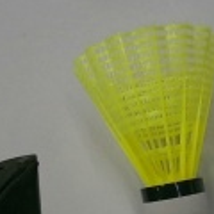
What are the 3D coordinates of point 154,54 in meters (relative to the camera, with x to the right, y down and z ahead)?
(0.019, -0.020, 0.153)

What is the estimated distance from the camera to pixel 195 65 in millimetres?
154

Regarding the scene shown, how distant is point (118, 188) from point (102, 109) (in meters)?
0.042

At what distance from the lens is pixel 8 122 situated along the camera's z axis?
0.218 meters

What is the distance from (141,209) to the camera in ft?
0.567

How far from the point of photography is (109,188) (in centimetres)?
18.2

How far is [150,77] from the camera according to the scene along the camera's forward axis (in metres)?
0.153

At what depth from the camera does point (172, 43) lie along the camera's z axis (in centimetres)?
15.3

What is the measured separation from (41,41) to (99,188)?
9.9 cm

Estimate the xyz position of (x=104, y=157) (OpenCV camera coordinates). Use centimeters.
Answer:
(-0.1, 2.5, 19.1)

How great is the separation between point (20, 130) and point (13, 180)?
0.130 m

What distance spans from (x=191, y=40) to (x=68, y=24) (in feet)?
0.336

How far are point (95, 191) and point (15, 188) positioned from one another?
0.104m

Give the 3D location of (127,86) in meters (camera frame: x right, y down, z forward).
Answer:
(0.009, -0.008, 0.156)

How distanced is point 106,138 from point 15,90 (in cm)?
6.4

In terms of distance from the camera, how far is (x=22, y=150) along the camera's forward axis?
0.678 feet

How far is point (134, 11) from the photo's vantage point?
0.748 ft

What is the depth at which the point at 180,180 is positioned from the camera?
0.489ft
